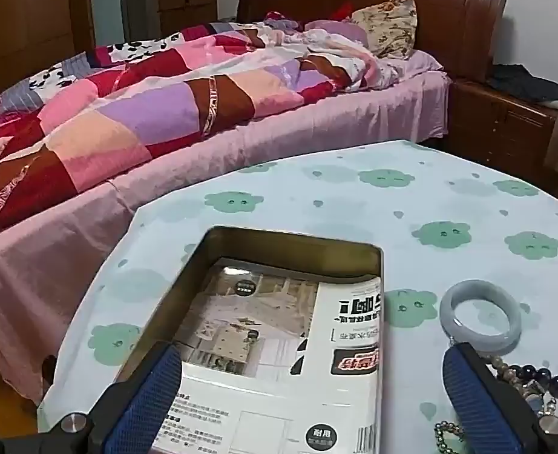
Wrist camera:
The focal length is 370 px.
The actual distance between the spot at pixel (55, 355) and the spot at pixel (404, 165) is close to 0.90 metres.
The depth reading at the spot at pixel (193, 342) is 0.26 metres.
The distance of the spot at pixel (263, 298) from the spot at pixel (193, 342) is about 0.07 metres.
